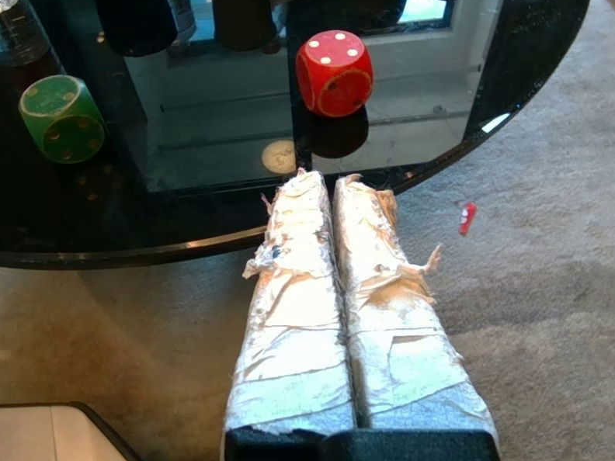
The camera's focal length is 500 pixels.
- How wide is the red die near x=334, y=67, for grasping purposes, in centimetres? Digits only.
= 5.6
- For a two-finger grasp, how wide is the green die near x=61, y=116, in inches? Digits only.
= 1.9
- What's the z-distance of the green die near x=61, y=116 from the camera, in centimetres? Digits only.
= 34.6
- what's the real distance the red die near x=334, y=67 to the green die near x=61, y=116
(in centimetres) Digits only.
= 19.5
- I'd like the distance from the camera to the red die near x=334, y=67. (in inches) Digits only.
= 13.8
